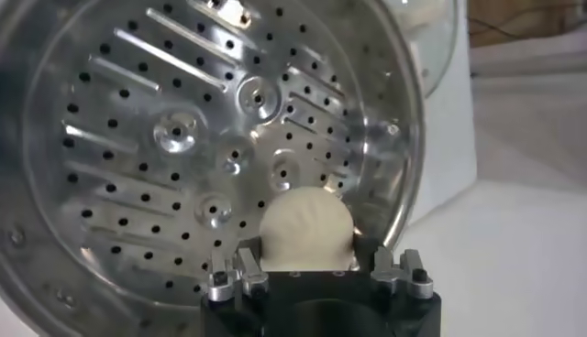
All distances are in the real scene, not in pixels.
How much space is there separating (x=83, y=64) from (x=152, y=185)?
0.09 metres

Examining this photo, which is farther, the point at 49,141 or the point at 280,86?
the point at 280,86

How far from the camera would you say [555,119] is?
34.07 inches

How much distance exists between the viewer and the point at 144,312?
24.0 centimetres

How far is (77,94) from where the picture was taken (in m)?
0.20

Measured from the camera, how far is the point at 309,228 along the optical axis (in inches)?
9.24

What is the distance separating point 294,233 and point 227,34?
0.17 metres

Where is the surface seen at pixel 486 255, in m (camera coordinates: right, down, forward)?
(0.319, 0.135, 0.501)

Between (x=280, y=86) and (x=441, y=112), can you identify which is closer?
(x=280, y=86)

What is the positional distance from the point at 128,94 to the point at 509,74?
1498 mm

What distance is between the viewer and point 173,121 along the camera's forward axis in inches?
9.13

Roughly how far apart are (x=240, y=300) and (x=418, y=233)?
0.52 metres

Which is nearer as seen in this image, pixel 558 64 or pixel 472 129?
pixel 472 129

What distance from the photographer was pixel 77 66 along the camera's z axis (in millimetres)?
195

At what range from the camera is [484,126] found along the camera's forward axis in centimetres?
95.8

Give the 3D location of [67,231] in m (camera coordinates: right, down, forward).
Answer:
(-0.160, 0.040, 0.210)

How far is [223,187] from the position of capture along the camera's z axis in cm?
26.1

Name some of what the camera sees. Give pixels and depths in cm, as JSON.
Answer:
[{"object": "perforated floor", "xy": [164, 156], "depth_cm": 23.4}]
